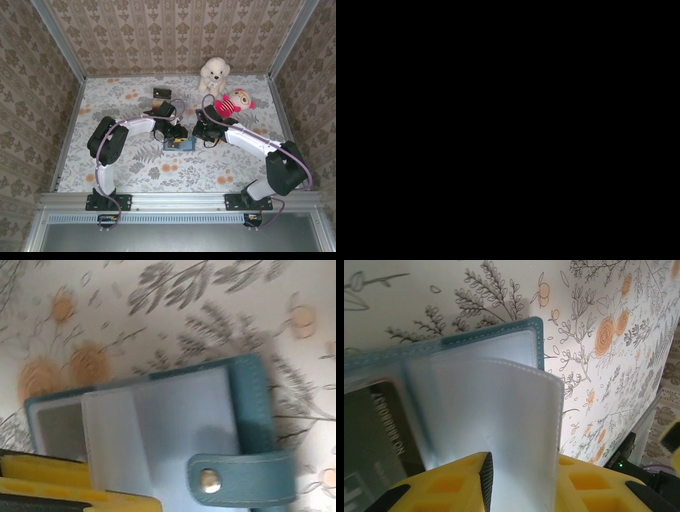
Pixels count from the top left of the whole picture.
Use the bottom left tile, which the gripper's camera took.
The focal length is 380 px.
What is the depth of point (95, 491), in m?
0.13
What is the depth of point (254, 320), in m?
0.17
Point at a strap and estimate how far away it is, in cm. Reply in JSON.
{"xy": [239, 481], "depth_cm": 14.7}
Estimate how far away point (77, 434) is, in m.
0.21
